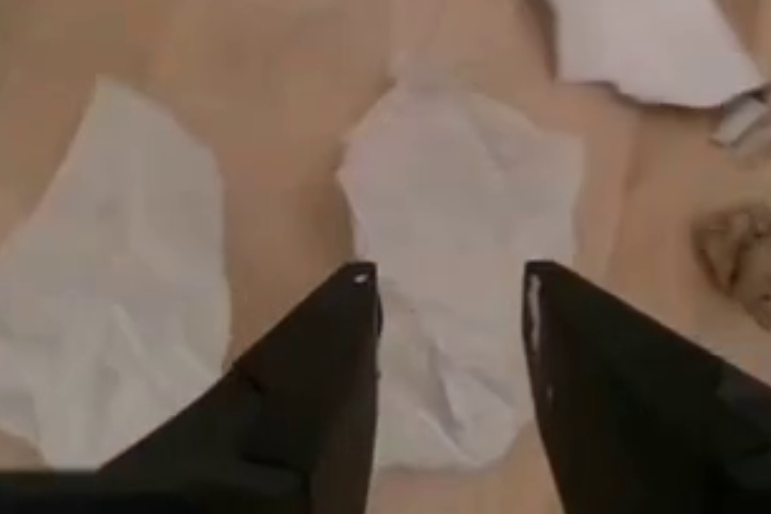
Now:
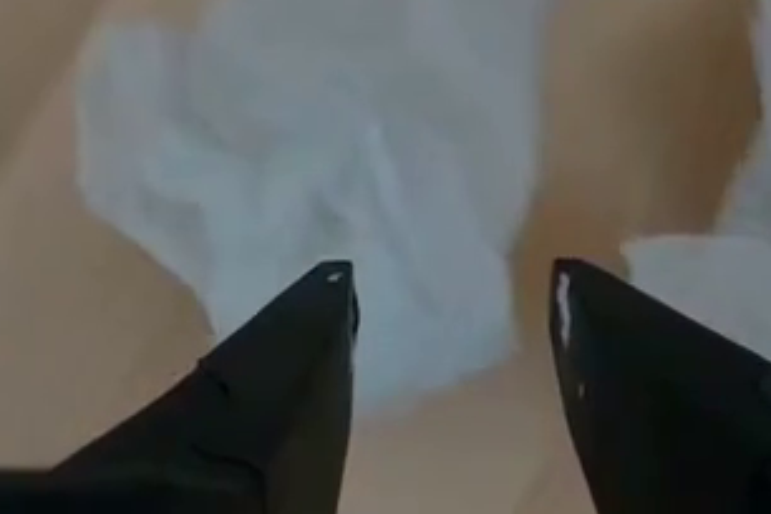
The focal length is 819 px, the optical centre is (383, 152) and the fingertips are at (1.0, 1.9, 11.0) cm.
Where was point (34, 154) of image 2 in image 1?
out of view
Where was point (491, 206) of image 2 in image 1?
[210, 337]
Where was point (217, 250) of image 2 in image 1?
[39, 411]
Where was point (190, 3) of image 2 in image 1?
out of view
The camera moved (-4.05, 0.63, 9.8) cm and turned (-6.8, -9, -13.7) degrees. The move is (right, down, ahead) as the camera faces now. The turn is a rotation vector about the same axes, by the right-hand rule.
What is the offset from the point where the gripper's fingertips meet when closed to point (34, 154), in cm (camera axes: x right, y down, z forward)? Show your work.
Same point in image 1: out of view, so can't triangulate
Depth ≈ 16.0 cm
Right of the camera = (x - centre x) * depth / focal length = (34 - 383) * 16.0 / 819 = -6.8 cm
Down from the camera = (y - centre y) * depth / focal length = (154 - 152) * 16.0 / 819 = 0.0 cm
From the fingertips = (right, down, depth) - fingertips = (-6.8, 0.0, 16.0) - (1.0, 1.9, 11.0) = (-7.8, -1.9, 5.0) cm
Would the fingertips close on that exact spot? no
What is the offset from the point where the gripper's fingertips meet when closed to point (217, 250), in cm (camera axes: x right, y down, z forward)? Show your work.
Same point in image 1: (39, 411)
Lens distortion: small
Without the rotation = (39, 411) rotated by (6.8, 9, 13.7) degrees = (152, 231)
Shift in x = 152 - 217 = -65 px
Pixels from centre = 152 - 383 = -231 px
Depth = (focal length * move right - pixels from centre * move ahead) / shift = (819 * (-4.05) - (-231) * 9.8) / (-65) = (-3316.95 - (-2263.8)) / (-65) = -1053.15 / (-65) = 16.2 cm
Right of the camera = (x - centre x) * depth / focal length = (217 - 383) * 16.2 / 819 = -3.3 cm
Down from the camera = (y - centre y) * depth / focal length = (250 - 152) * 16.2 / 819 = 1.9 cm
From the fingertips = (right, down, depth) - fingertips = (-3.3, 1.9, 16.2) - (1.0, 1.9, 11.0) = (-4.3, 0.0, 5.2) cm
Would the fingertips close on that exact spot? no
